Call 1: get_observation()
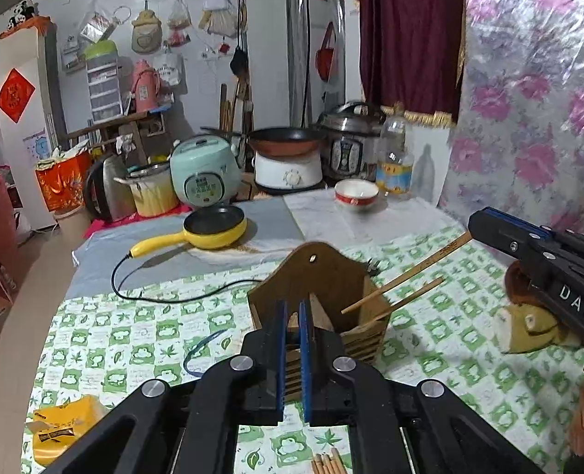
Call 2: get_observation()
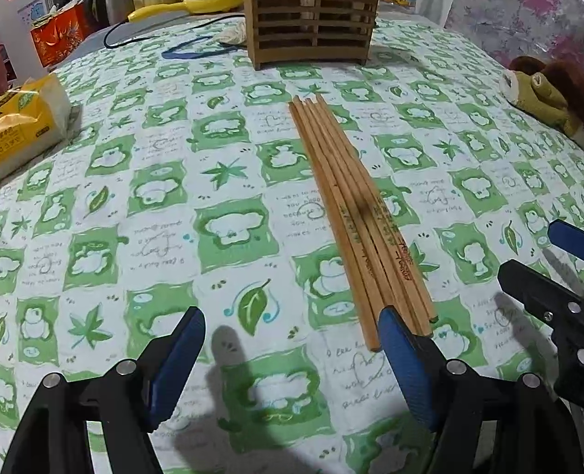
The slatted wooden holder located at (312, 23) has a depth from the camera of 0.243 metres.
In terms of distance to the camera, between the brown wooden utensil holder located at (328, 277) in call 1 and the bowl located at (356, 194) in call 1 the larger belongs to the bowl.
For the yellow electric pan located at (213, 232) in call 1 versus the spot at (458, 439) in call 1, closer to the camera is the spot at (458, 439) in call 1.
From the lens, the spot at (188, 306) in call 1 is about 0.469 metres away.
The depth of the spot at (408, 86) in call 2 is 0.271 metres.
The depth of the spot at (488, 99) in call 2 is 0.282 metres.
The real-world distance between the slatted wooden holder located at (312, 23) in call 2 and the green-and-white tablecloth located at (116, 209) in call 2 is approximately 0.268 metres.
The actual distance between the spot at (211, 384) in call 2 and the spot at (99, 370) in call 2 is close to 0.063 metres.
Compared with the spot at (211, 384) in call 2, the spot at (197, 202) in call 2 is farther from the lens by 0.057 metres.
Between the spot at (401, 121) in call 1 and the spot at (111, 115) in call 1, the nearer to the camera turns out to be the spot at (401, 121) in call 1.
